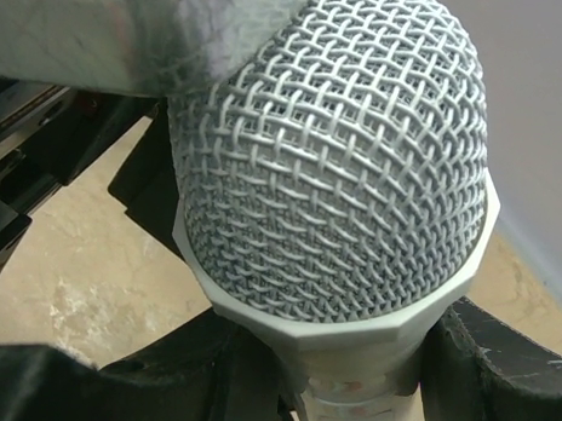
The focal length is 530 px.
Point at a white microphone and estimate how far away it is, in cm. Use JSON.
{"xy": [339, 205], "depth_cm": 6.6}
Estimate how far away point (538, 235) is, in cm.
66.1
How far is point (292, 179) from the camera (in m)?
0.063
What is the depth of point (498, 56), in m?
0.597
